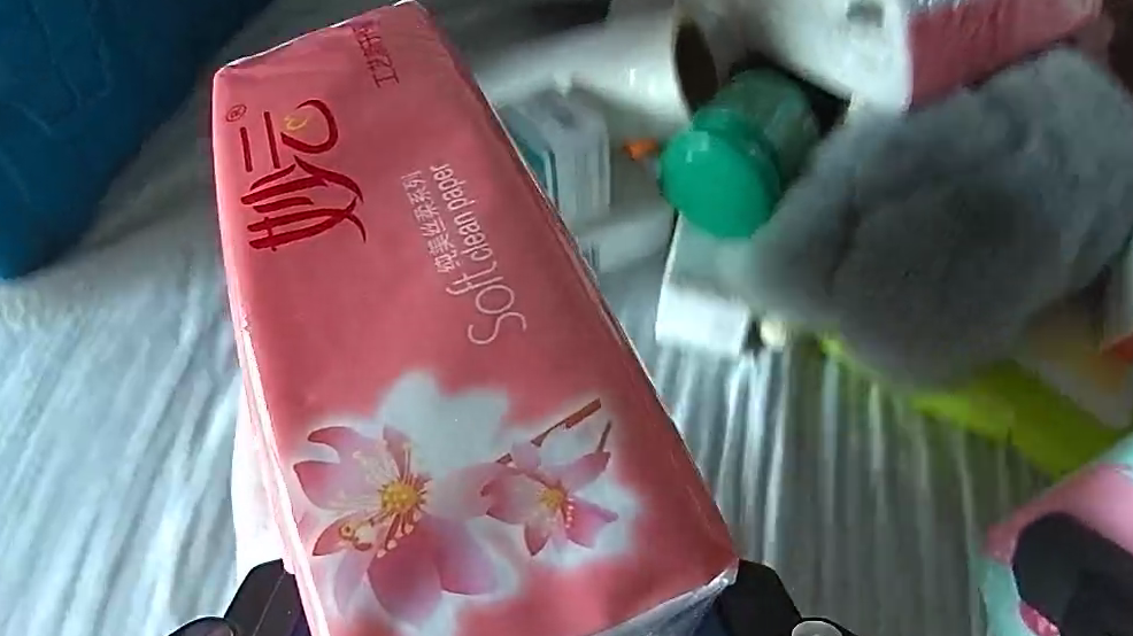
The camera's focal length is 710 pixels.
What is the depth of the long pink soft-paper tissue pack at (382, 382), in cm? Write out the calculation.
Real size ~ 4.6 cm
Edges: (253, 426), (607, 308)
Size in pixels = sqrt((607 - 253)**2 + (426 - 308)**2) = 373 px
Depth = focal length * real size / size in pixels = 710 * 4.6 / 373 = 8.8 cm
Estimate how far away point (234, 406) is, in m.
0.24
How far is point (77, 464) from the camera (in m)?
0.23
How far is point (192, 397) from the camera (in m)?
0.24
